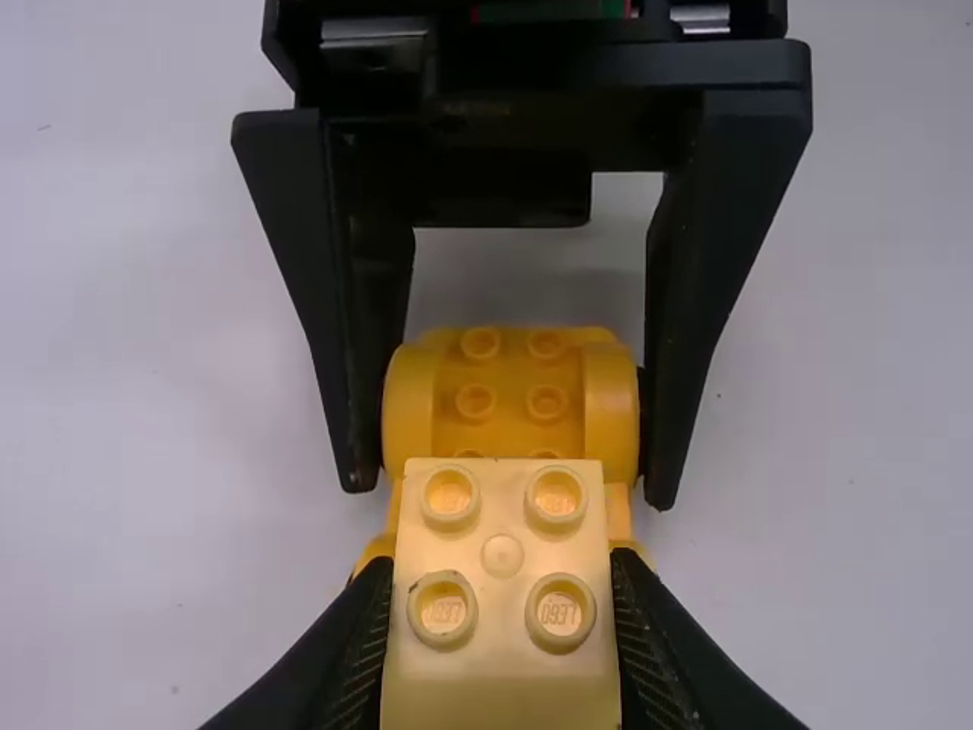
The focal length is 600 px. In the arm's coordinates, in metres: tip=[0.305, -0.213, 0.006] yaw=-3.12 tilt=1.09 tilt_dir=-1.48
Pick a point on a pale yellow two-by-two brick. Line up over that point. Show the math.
Pale yellow two-by-two brick: pixel (502, 552)
Going straight down, the gripper lands at: (502, 586)
Gap right in the picture ≈ 0.002 m
Gap up in the picture ≈ 0.001 m
Picture right, in the arm's axes = (cos(yaw), sin(yaw)) = (cos(-3.12), sin(-3.12)) = (-1.000, -0.022)
Picture up, in the arm's axes = (-sin(yaw), cos(yaw)) = (0.022, -1.000)
Move = gap right * picture right + gap up * picture up = 0.002 * (-1.000, -0.022) + 0.001 * (0.022, -1.000) = (-0.002, -0.001) m
New position = tip + move = (0.305, -0.213) + (-0.002, -0.001) = (0.303, -0.214) m
Distance to move = sqrt((-0.002)^2 + (-0.001)^2) = 0.002 m
Lined up already (within 0.02 m)? 0.002 < 0.02, so yes
